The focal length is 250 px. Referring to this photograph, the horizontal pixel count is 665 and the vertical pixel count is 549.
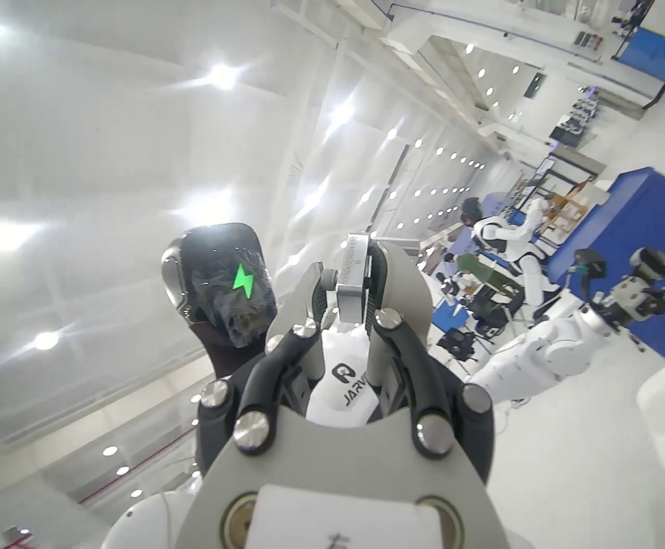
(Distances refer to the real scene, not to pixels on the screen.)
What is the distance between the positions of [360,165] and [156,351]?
4465 millimetres

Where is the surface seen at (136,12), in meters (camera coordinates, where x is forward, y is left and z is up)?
(1.729, 1.663, 2.014)

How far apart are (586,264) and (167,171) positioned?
10.475 ft

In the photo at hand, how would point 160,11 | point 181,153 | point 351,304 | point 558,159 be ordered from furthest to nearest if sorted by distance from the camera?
point 558,159
point 181,153
point 160,11
point 351,304

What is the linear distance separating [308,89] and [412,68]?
77.73 inches

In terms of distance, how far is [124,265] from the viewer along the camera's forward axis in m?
2.64

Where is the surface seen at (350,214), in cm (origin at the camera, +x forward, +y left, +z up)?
(507.5, -22.8, 98.4)

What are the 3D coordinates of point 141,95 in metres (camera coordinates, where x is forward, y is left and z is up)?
(2.039, 1.783, 1.485)

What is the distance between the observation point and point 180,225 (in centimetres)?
284.2

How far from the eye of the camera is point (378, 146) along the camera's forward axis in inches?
179.51

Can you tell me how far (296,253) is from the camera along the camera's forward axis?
4.57 meters

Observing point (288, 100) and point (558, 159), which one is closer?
point (288, 100)

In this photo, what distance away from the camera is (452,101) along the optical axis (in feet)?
15.95

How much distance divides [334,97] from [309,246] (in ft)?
7.96

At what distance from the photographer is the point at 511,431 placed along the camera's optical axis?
75.99 inches

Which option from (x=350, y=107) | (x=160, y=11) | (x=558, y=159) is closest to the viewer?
(x=160, y=11)

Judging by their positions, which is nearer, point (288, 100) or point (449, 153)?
point (288, 100)

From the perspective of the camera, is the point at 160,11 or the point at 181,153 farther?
the point at 181,153

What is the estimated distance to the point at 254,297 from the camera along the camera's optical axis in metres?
0.42

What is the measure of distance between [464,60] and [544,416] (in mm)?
5358

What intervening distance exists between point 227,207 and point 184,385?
2.87m

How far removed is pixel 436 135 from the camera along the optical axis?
552.3 centimetres

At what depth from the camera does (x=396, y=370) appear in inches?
3.13
